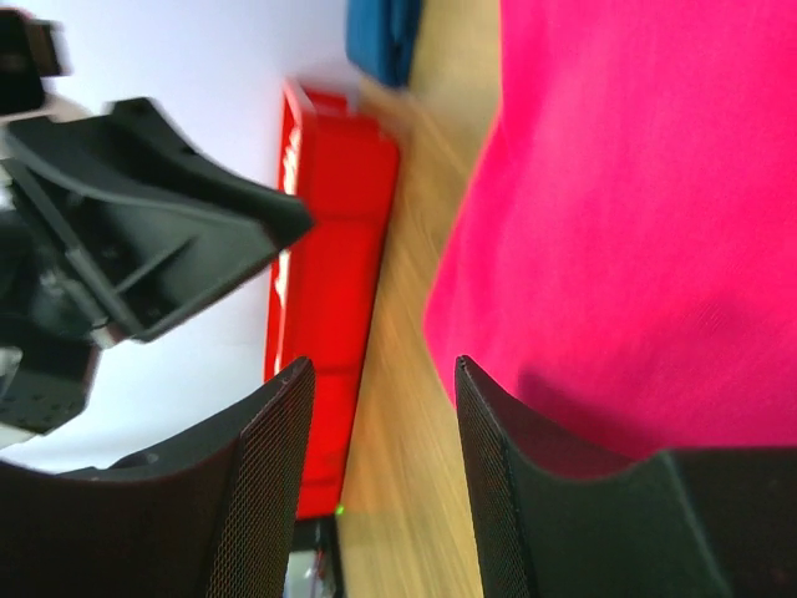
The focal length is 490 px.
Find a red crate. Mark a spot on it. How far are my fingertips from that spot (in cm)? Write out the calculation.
Where the fingertips would meet: at (381, 366), depth ≈ 14.9 cm
Red crate: at (339, 161), depth ≈ 35.7 cm
Ahead = object depth - fingertip depth = 35.7 - 14.9 = 20.8 cm
Right of the fingertips ≈ -4.0 cm
Down from the fingertips ≈ -12.2 cm
Total distance = √(ahead² + right² + down²) = √(20.8² + (-4.0)² + (-12.2)²) = 24.4 cm
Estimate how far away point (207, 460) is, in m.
0.074
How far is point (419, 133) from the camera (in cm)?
34.0
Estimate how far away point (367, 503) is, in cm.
41.9
